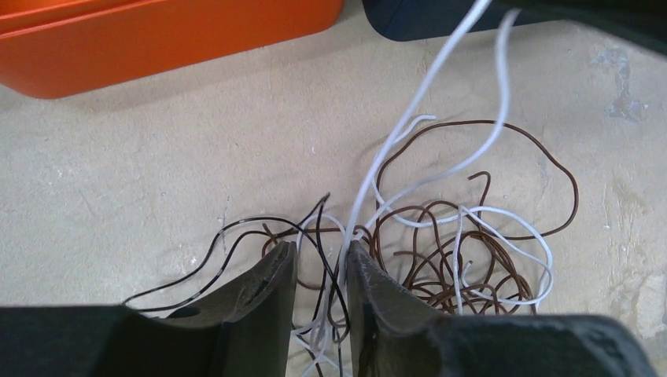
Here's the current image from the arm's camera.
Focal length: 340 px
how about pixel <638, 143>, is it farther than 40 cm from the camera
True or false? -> false
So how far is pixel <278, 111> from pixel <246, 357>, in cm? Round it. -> 15 cm
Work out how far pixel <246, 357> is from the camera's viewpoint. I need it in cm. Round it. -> 7 cm
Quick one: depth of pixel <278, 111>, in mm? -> 191 mm
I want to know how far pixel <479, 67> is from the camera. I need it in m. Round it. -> 0.22 m
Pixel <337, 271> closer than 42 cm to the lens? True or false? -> true
